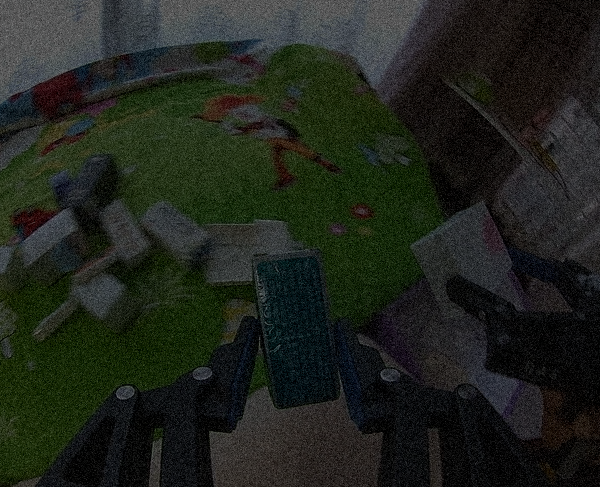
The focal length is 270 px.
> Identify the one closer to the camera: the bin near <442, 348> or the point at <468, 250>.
point at <468, 250>
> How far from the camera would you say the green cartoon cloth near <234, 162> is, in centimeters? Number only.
32.8
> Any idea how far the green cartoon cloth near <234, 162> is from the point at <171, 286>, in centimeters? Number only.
18.1
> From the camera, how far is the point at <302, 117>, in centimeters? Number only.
42.4
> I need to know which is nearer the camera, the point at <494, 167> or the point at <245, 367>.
point at <245, 367>
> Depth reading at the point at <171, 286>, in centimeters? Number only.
22.4
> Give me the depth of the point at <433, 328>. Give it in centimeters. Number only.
35.4
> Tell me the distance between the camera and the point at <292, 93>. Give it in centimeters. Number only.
41.9
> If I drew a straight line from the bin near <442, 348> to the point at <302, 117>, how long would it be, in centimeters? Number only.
43.6
